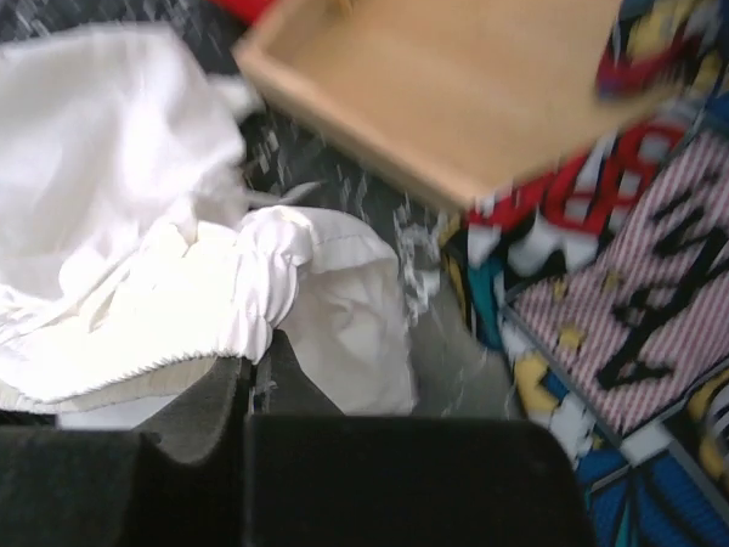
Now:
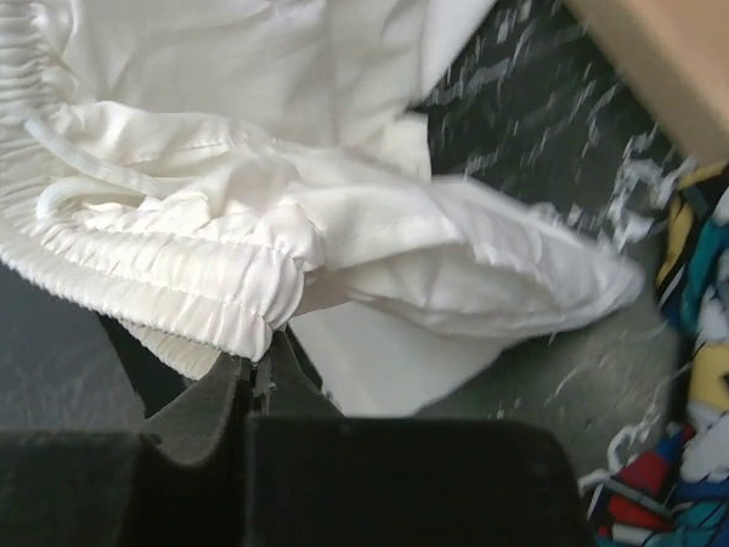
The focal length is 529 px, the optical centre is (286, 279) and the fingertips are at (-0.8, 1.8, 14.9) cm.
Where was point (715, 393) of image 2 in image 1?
[538, 398]
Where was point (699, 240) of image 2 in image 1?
[470, 282]
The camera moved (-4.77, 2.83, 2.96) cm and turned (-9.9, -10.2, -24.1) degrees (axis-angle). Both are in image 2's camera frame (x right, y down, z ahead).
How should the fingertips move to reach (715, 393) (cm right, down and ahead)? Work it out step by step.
In image 1: (538, 398)
Lens distortion: small
Corrected for the turn = (538, 398) rotated by (9.9, 10.2, 24.1) degrees = (590, 431)
Disparity in x = 590 - 715 = -125 px
Pixels from centre = 590 - 286 = 304 px
Depth = (focal length × move right - pixels from centre × move ahead) / disparity = (529 × (-4.77) - 304 × 2.96) / (-125) = (-2523.33 - 899.84) / (-125) = -3423.17 / (-125) = 27.4 cm
Right of the camera ≈ 22.6 cm
Down from the camera ≈ 6.0 cm
Offset = (right, down, depth) - fingertips = (22.6, 6.0, 27.4) - (-0.8, 1.8, 14.9) = (23.4, 4.2, 12.5) cm
Would closing now pinch that exact spot? no
